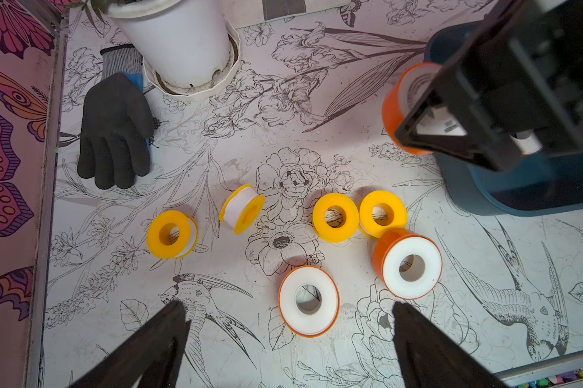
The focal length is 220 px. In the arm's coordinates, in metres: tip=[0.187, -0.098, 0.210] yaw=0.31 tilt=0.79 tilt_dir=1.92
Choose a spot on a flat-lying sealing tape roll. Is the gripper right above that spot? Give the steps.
Flat-lying sealing tape roll: at (166, 249)
Spot straight below the gripper: (296, 283)
Offset right in the picture ≈ -0.165 m
Offset up in the picture ≈ 0.038 m
Picture right, in the arm's axes = (cos(yaw), sin(yaw)) = (cos(0.31), sin(0.31)) = (0.952, 0.305)
Picture up, in the arm's axes = (-sin(yaw), cos(yaw)) = (-0.305, 0.952)
Move = offset right × picture right + offset up × picture up = -0.165 × (0.952, 0.305) + 0.038 × (-0.305, 0.952) = (-0.169, -0.014) m
Target = tip + move = (0.187, -0.098) + (-0.169, -0.014) = (0.018, -0.112) m
Distance to move = √((-0.169)² + (-0.014)²) = 0.170 m
Lined up (within 0.02 m)? 0.170 ≥ 0.02, so no
